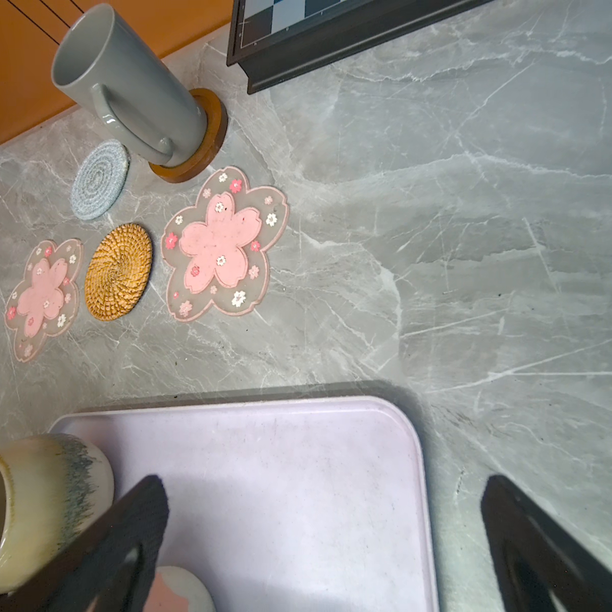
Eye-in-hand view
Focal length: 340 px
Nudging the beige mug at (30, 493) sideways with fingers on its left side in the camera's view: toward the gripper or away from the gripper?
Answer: Toward the gripper
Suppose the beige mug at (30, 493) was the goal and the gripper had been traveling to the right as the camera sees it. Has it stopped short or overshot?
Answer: Overshot
